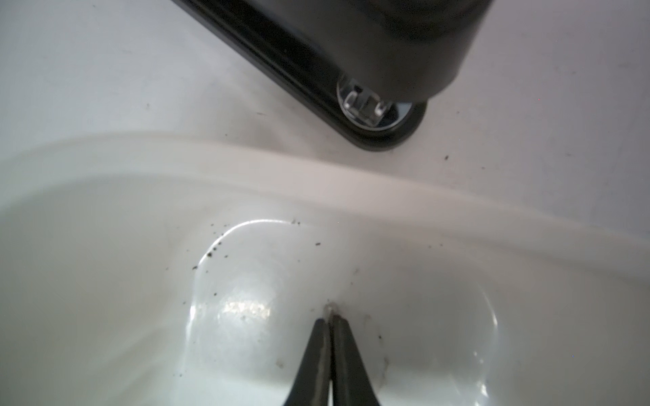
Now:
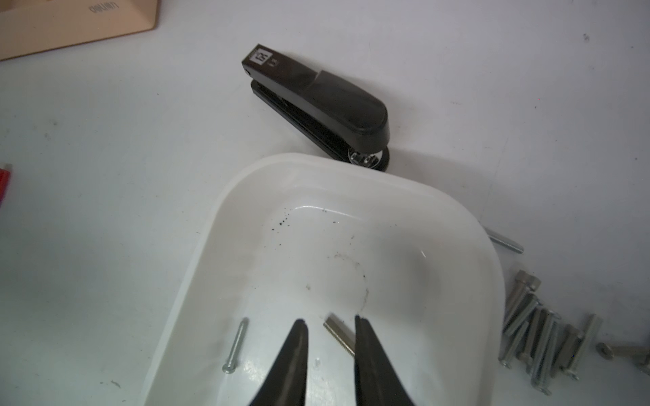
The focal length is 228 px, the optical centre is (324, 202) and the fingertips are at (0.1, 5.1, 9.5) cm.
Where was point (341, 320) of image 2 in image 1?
out of view
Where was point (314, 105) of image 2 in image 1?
out of view
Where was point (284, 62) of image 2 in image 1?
out of view
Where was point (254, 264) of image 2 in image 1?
[167, 341]
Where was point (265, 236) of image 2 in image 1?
[180, 284]
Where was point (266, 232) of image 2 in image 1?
[181, 277]
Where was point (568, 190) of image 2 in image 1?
out of view
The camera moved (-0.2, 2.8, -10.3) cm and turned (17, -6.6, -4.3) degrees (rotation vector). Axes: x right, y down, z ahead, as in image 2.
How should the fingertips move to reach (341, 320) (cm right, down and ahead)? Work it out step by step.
In image 1: out of view, so can't triangulate
Depth by eye ≈ 17.2 cm
Right of the camera ≈ 1.2 cm
Down from the camera ≈ 8.3 cm
From the fingertips = (right, down, depth) - fingertips = (1.2, 8.3, 17.2) - (0.1, 5.1, 9.5) = (1.1, 3.2, 7.7) cm
Between the fingers? no
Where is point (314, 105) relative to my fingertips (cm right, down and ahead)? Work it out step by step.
In image 1: out of view, so can't triangulate
Depth by eye ≈ 15.9 cm
Right of the camera ≈ -0.7 cm
Down from the camera ≈ -6.3 cm
From the fingertips = (right, down, depth) - fingertips = (-0.7, -6.3, 15.9) - (0.1, 5.1, 9.5) = (-0.8, -11.4, 6.4) cm
Between the fingers? no
